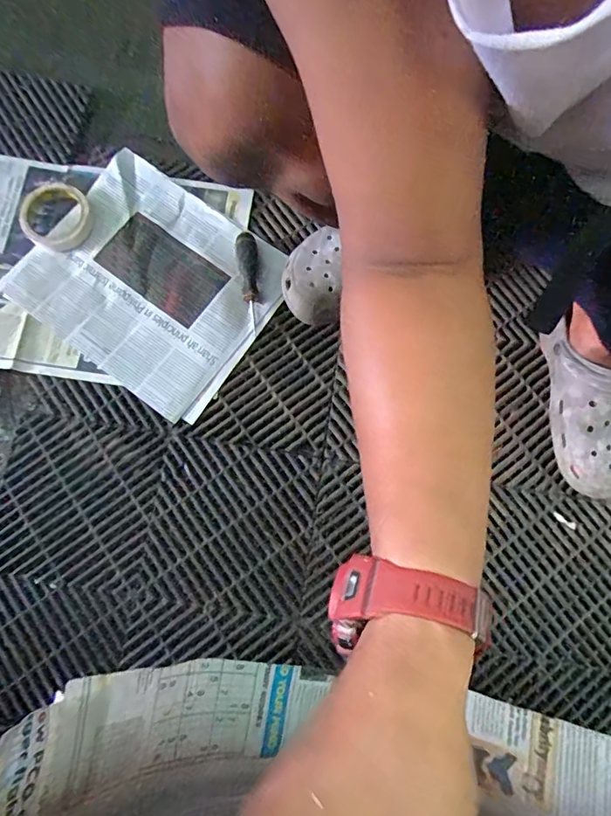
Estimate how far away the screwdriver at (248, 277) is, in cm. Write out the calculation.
Edge pixels: (245, 231), (252, 333)
Actual size across the view ≈ 14.4 cm
Apparent size = √((252 - 245)² + (333 - 231)²) = 102 px
Focal length ≈ 500 px
Depth = focal length × actual size / apparent size = 500 × 14.4 / 102 = 70.6 cm
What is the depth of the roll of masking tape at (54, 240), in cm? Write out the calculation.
Edge pixels: (18, 217), (92, 217)
Actual size across the view ≈ 10.7 cm
Apparent size = 92 - 18 = 74 px
Depth = focal length × actual size / apparent size = 500 × 10.7 / 74 = 72.3 cm
